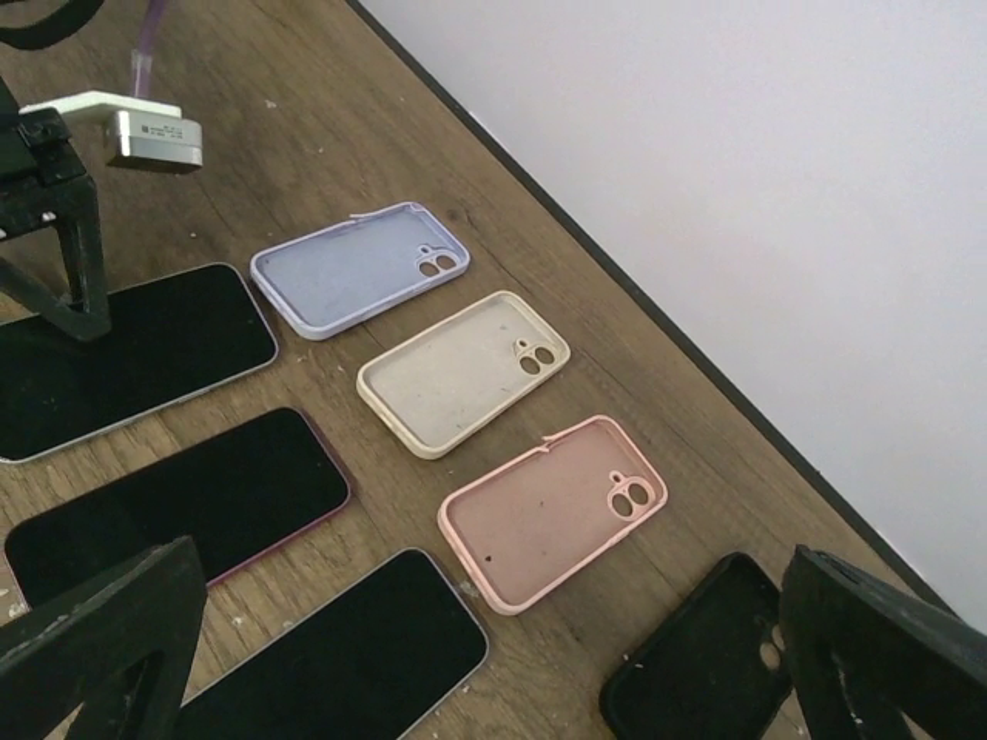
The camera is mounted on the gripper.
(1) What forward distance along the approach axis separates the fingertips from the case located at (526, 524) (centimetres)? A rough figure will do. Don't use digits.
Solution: Twenty-two centimetres.
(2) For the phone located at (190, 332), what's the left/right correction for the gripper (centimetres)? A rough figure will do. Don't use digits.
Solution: Eighteen centimetres left.
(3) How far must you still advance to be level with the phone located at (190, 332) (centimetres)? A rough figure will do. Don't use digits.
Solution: Twenty-six centimetres.
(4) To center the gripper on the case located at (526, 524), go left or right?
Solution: Right.
